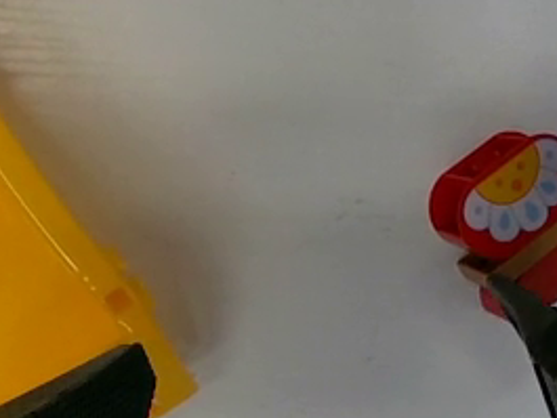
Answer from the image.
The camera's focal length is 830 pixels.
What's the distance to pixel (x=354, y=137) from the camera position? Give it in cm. 35.1 centimetres
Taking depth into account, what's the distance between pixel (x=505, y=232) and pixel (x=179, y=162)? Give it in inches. 5.3 inches
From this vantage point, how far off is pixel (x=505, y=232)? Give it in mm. 335 millimetres
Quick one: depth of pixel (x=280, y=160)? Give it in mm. 346 millimetres
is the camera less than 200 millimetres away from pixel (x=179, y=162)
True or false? false
